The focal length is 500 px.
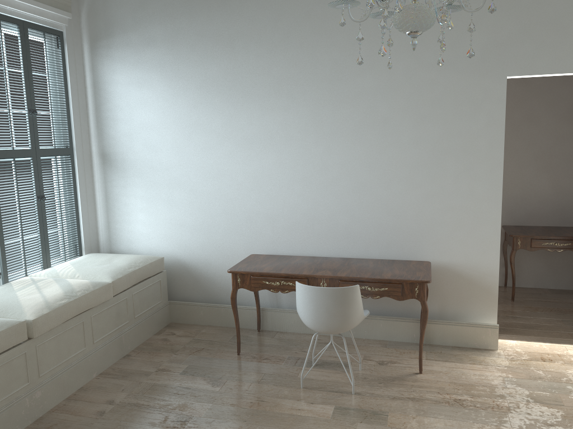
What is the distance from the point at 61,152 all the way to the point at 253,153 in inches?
63.3

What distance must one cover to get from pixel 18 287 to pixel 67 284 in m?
0.32

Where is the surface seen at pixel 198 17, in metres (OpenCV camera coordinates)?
(-0.71, -1.61, 4.05)

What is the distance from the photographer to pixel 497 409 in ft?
9.56

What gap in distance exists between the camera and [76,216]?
4.34 meters

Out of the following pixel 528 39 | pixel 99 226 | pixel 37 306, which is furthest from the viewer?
pixel 99 226

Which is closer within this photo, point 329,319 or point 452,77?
point 329,319

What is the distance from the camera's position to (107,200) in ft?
14.9

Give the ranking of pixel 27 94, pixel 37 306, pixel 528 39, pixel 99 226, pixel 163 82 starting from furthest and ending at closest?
1. pixel 99 226
2. pixel 163 82
3. pixel 27 94
4. pixel 528 39
5. pixel 37 306

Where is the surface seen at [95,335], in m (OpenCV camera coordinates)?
(-1.33, 0.84, 3.46)

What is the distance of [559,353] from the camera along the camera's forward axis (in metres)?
3.62

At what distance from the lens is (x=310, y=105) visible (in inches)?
154

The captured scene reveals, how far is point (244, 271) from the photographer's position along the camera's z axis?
3590 millimetres

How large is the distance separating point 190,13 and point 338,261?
92.6 inches

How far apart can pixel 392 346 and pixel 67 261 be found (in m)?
2.74

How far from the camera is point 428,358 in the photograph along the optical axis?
360 cm

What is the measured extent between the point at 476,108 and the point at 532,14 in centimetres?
71

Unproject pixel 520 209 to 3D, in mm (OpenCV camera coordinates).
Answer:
(2412, -55, 5111)

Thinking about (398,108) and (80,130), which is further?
(80,130)

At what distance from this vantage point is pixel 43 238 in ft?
13.0

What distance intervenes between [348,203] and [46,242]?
245 cm

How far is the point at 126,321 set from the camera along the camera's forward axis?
3.80 m

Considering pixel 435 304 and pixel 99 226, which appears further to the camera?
pixel 99 226
